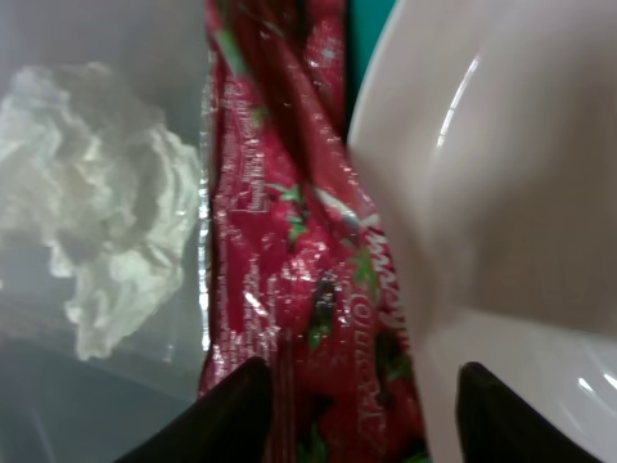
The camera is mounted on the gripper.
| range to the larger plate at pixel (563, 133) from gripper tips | 7.0 centimeters. |
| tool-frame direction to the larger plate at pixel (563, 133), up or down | Up. |
